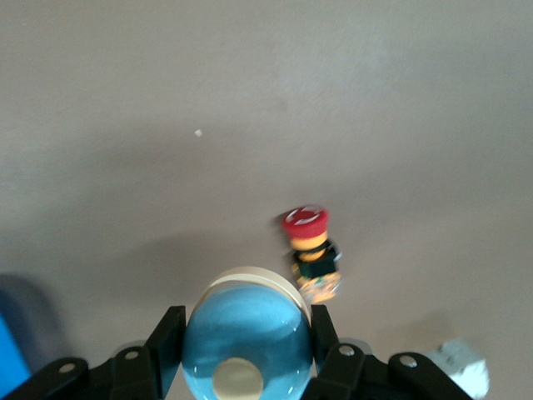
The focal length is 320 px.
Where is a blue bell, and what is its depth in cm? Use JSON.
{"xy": [246, 354], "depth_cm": 12.4}
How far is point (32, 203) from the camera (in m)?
0.254
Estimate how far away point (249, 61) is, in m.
0.250
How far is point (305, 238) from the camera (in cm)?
25.9
